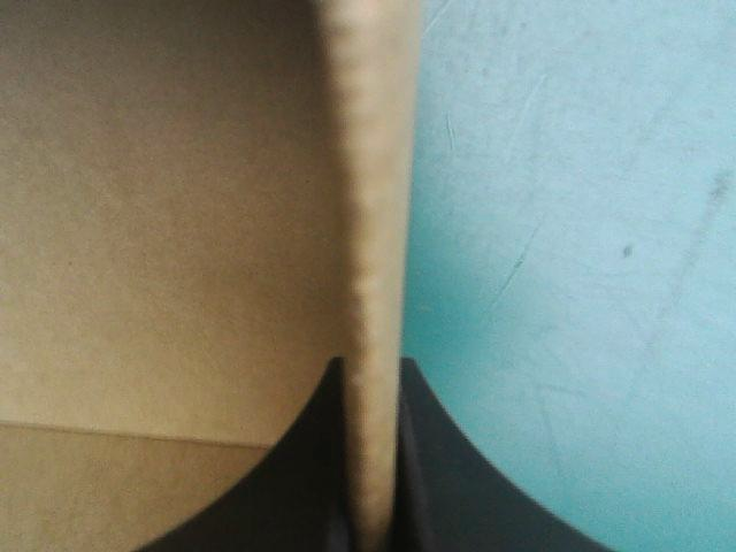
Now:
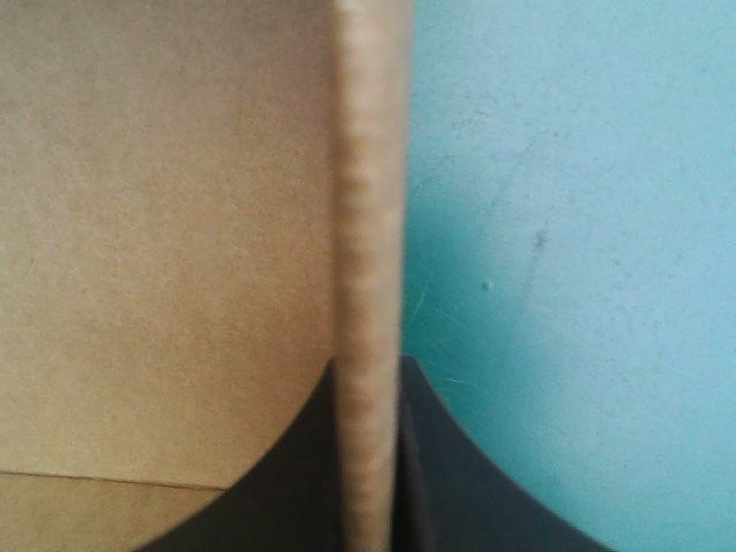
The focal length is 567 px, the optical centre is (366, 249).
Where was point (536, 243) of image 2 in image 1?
[720, 189]
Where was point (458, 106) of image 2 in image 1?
out of view
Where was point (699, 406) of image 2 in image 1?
out of view
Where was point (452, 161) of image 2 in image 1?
[600, 39]
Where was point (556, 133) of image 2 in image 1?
out of view
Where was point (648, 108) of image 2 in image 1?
out of view
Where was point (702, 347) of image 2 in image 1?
out of view
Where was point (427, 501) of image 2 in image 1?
on the gripper
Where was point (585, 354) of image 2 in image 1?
out of view
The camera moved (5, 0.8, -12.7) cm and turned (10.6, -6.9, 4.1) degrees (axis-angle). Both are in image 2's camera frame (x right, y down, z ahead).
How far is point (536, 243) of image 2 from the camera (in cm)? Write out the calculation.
Match in image 1: (720, 189)
Lens distortion: small
Corrected for the turn = (720, 189) rotated by (-10.6, 6.9, -4.1) degrees = (818, 264)
Disparity in x = 818 − 536 = 282 px
Pixels from centre = 818 − 366 = 452 px
Depth = (focal length × move right − pixels from centre × move ahead) ÷ disparity = (567 × 5 − 452 × (-12.7)) ÷ 282 = (2835 − (-5740.4)) ÷ 282 = 8575.4 ÷ 282 = 30.4 cm
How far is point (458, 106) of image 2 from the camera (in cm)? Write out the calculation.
Match in image 1: out of view, so can't triangulate
Depth by eye ≈ 32.3 cm
